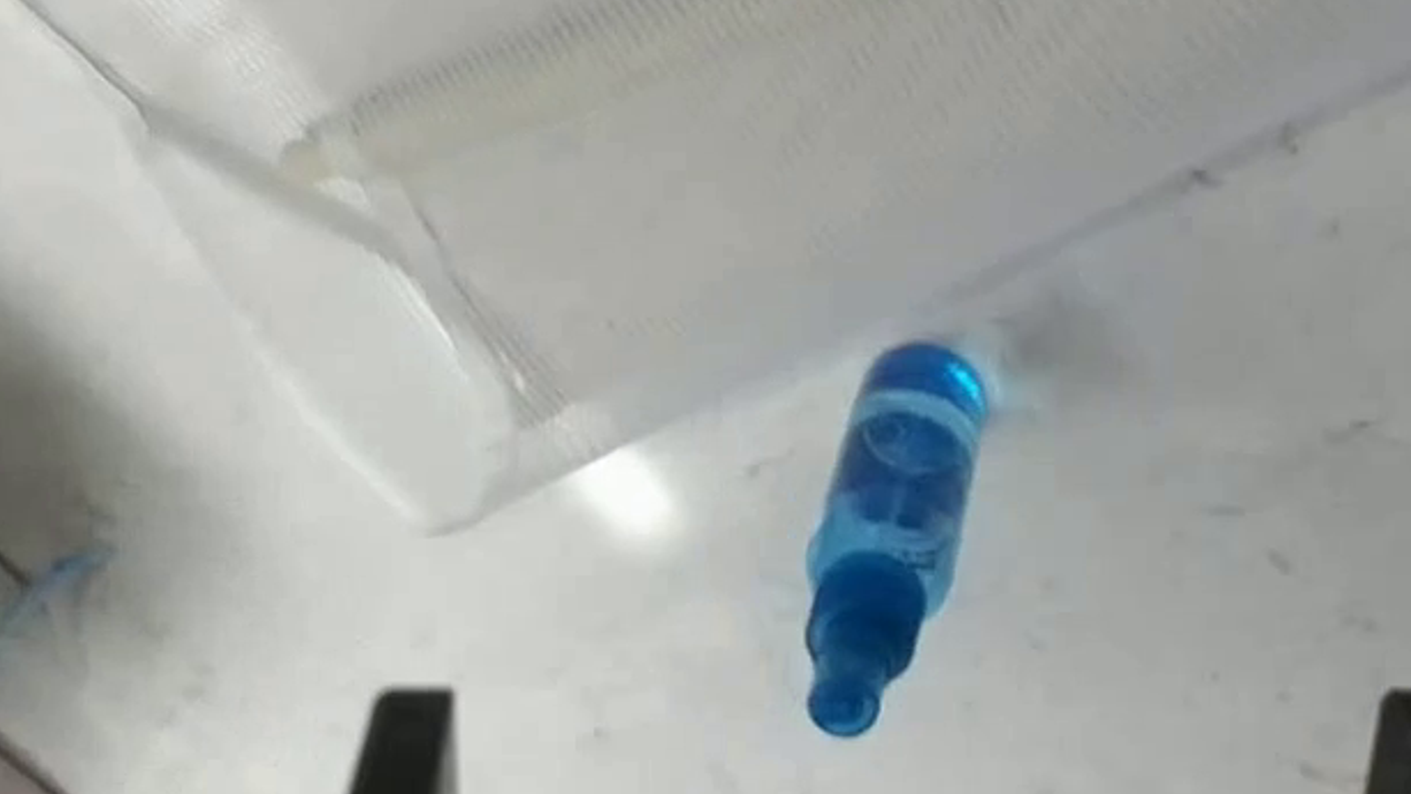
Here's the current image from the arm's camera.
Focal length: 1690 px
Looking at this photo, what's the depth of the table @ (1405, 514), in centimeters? 40.5
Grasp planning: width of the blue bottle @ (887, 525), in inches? 1.2
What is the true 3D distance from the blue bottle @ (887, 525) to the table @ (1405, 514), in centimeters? 14.4
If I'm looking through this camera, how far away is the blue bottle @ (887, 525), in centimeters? 35.2
